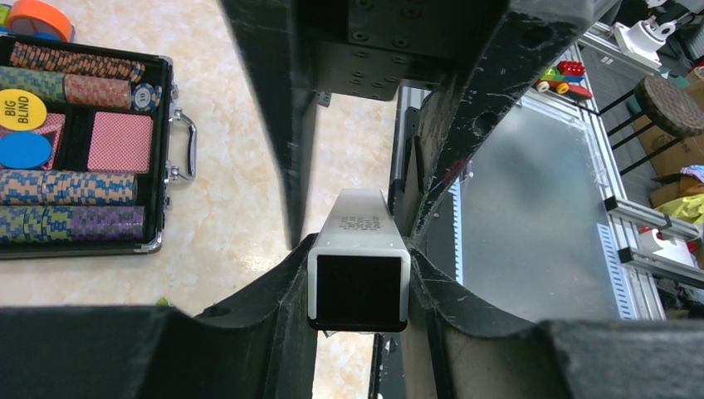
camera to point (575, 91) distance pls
95.2 cm
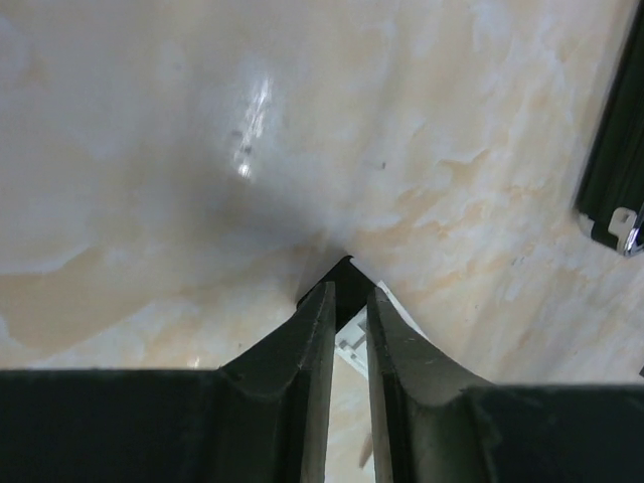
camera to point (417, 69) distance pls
14.4 cm
